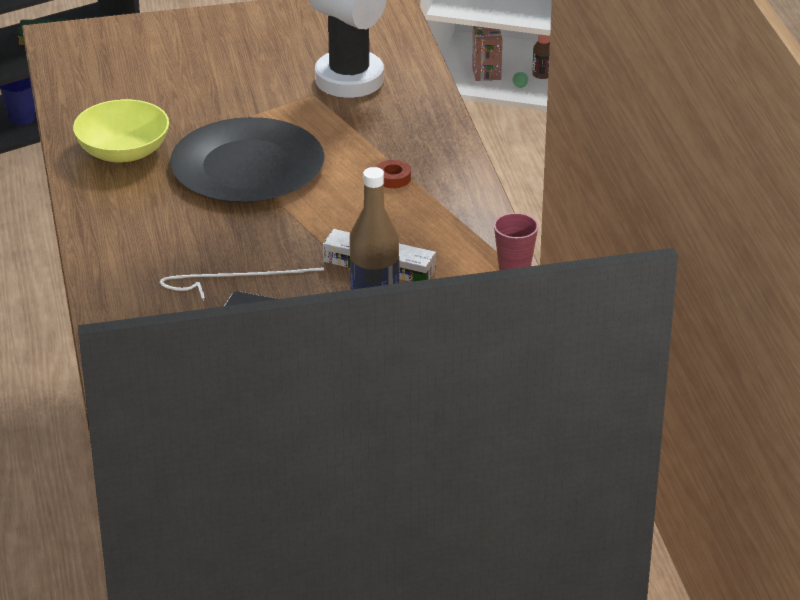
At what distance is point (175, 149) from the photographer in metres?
3.897

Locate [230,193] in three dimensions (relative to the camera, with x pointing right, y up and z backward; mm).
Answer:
(-290, 182, -3792)

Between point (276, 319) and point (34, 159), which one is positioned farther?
point (34, 159)

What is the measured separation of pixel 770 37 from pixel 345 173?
2.864 ft

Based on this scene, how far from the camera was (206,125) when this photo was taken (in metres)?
3.960

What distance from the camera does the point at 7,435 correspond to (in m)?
4.477

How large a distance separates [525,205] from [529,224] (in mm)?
1539

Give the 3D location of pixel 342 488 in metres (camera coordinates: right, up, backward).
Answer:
(-0.079, -0.257, -3.032)

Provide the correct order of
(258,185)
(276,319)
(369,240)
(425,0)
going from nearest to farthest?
(276,319)
(369,240)
(258,185)
(425,0)

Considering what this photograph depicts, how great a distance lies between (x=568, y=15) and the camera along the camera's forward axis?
173.51 inches

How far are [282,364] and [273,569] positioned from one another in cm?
36.1

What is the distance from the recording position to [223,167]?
3.871 m

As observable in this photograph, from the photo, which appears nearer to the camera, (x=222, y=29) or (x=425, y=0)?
(x=222, y=29)

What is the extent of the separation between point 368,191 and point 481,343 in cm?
47.4

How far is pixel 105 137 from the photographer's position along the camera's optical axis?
3.948 m

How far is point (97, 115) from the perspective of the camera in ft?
12.965

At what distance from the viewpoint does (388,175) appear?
150.49 inches
